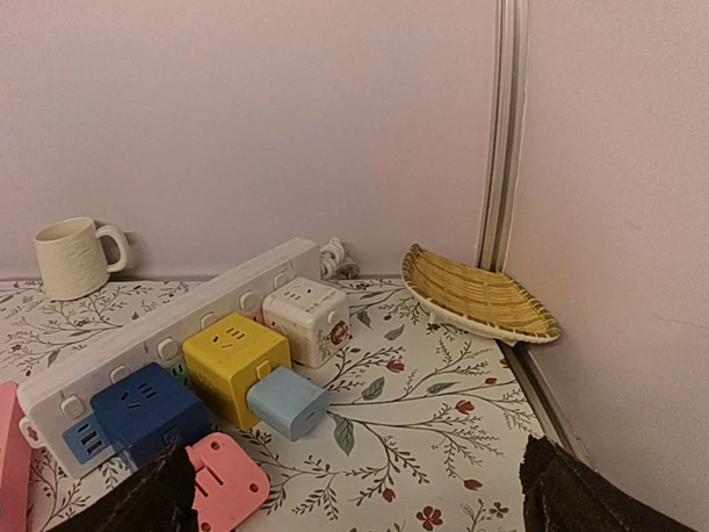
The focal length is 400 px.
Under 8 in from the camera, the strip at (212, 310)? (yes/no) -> no
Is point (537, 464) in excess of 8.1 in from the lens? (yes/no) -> no
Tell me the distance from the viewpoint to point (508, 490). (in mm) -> 222
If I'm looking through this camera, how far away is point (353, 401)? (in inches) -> 12.0
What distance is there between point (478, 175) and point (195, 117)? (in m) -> 0.362
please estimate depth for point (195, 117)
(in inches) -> 17.0
